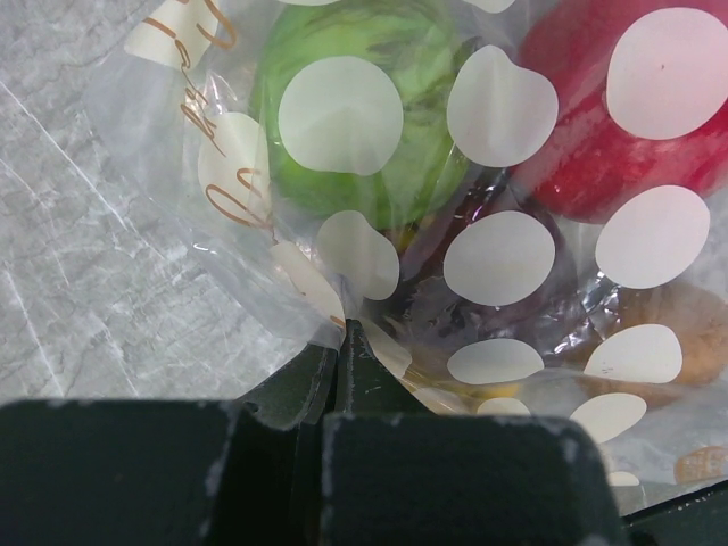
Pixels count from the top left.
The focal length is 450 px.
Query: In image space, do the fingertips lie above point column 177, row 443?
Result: Yep.
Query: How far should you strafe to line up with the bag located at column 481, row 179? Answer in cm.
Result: 3.8 cm to the right, roughly.
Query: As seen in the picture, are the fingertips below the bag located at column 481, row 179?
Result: Yep.
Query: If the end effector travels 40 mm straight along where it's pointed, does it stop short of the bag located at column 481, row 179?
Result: Nope
